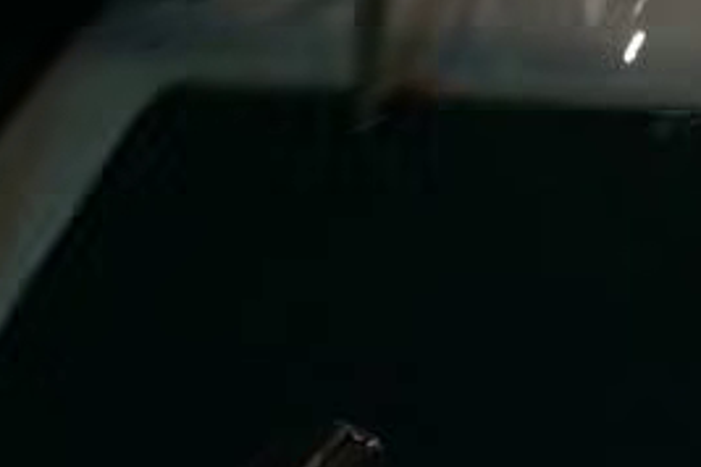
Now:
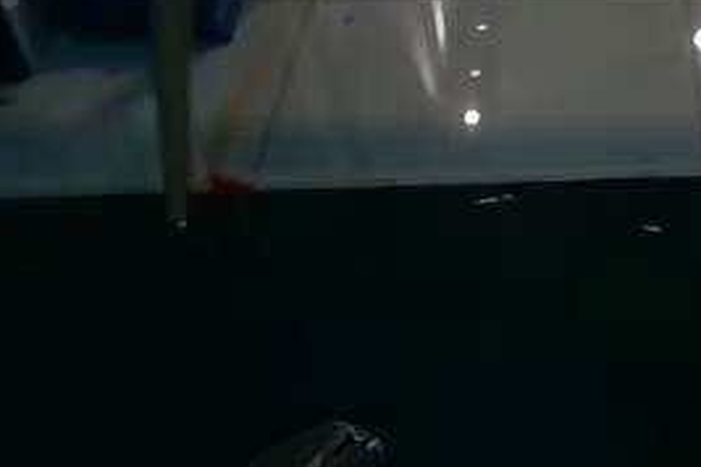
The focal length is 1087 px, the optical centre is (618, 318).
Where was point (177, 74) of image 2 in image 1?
out of view
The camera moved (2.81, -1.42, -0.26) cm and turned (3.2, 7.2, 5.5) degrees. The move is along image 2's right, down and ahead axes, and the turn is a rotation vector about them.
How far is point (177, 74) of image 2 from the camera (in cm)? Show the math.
Same point in image 1: out of view, so can't triangulate
Estimated depth ≈ 116.7 cm
